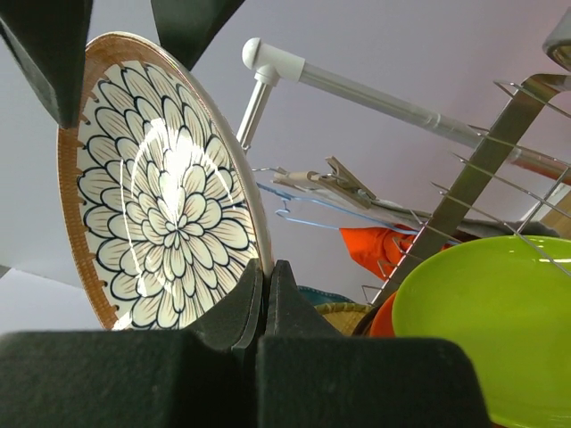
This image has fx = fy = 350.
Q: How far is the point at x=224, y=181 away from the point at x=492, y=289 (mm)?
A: 198 mm.
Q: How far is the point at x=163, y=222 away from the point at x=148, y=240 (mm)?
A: 25 mm.
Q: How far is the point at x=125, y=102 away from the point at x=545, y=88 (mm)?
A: 295 mm.
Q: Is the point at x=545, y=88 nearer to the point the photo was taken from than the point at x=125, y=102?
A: No.
